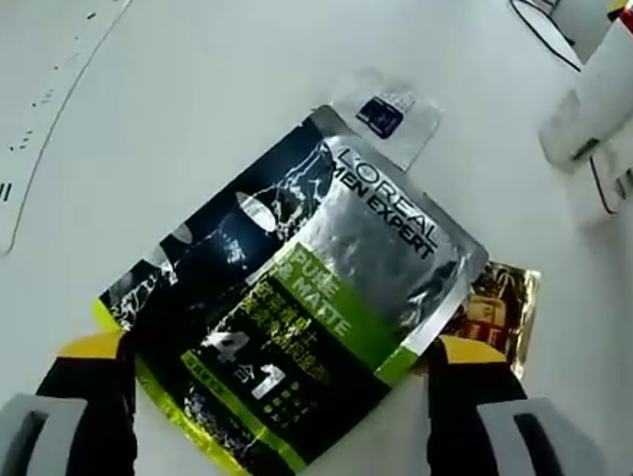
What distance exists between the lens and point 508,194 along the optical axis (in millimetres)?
164

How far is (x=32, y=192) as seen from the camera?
0.128m

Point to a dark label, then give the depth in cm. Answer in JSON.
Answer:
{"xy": [390, 117], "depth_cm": 16.7}

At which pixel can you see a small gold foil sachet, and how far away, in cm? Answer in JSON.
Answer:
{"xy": [493, 305], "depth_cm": 13.6}

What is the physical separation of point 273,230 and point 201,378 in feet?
0.241

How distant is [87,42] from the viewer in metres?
0.170

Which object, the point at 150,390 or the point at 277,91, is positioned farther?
the point at 277,91

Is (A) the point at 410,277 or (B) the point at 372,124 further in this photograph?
(B) the point at 372,124

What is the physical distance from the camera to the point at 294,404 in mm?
114

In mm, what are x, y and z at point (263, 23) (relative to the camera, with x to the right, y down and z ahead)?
(-37, -162, 187)

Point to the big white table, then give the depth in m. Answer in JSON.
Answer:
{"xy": [248, 45], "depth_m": 0.178}

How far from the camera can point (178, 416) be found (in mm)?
107

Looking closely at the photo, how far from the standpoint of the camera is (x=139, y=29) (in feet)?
0.582

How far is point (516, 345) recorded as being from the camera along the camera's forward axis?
0.130m

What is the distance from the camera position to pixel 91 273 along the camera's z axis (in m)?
0.123

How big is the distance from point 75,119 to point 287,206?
162mm

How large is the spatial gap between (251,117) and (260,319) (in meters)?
0.109

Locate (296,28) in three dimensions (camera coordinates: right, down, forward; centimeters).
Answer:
(-1.1, -15.6, 18.9)

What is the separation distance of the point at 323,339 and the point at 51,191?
6.92 inches

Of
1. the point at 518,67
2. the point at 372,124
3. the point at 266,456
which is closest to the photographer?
the point at 266,456
